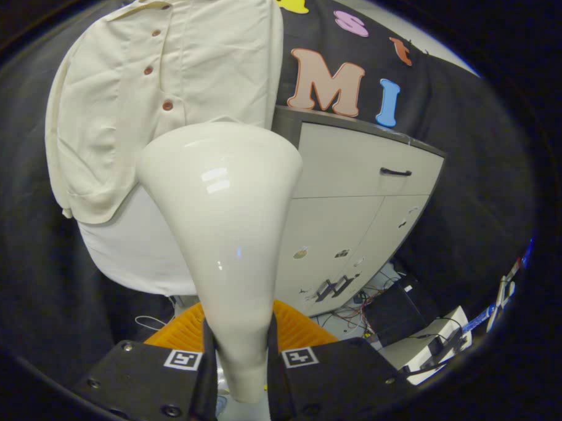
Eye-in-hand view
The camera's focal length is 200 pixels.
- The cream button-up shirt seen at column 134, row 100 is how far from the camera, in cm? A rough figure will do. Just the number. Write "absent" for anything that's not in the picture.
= 19
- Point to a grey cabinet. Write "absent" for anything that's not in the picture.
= column 363, row 174
